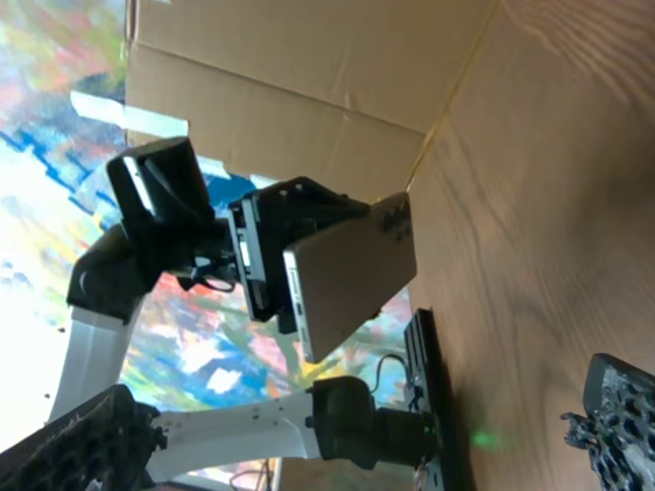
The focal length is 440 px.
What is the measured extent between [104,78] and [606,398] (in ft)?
3.174

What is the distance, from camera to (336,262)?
0.975 feet

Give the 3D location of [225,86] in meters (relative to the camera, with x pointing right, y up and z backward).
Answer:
(-0.192, 0.303, -0.847)

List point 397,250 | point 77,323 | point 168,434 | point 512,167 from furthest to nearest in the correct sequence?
point 512,167 > point 168,434 > point 77,323 > point 397,250

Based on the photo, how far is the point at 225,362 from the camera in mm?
1431

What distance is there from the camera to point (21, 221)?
1061 millimetres

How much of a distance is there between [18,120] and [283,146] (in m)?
0.535

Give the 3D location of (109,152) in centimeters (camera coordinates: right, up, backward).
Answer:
(-45.6, 19.7, -94.3)

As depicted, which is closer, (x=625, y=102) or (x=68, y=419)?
(x=68, y=419)

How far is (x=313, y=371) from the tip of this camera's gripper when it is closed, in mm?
1402

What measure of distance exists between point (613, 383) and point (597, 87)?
441 millimetres

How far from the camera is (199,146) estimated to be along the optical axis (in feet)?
3.035

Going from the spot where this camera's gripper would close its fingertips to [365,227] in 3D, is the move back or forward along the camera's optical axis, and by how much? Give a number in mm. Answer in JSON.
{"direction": "forward", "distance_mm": 228}

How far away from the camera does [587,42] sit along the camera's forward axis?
1.492ft

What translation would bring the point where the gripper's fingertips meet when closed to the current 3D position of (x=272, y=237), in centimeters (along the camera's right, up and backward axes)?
(-4.5, 4.0, -24.6)

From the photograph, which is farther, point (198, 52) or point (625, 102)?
point (198, 52)

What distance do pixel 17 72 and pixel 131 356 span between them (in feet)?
2.915

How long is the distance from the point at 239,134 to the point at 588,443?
2.925 ft

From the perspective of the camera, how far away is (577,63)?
1.516 feet

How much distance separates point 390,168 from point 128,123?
0.542 meters

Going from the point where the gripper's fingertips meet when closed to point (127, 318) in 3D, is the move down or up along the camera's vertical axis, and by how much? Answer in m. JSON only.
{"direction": "down", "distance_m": 0.033}

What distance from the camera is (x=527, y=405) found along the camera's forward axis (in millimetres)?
412

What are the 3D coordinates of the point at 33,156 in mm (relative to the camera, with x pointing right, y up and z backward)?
(-624, 190, -958)

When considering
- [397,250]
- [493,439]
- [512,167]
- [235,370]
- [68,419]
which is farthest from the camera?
[235,370]

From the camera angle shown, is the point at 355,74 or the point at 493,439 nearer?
the point at 493,439

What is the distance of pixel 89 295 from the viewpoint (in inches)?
15.49

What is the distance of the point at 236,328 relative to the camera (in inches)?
52.24
